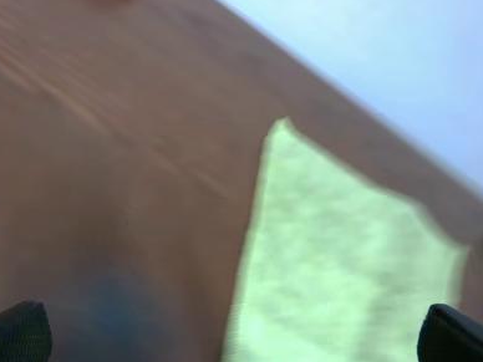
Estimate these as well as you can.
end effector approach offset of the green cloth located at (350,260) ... 24.4cm
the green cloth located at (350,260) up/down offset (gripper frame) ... down by 16.7cm
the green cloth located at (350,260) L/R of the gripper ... right
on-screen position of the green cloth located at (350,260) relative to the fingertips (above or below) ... above
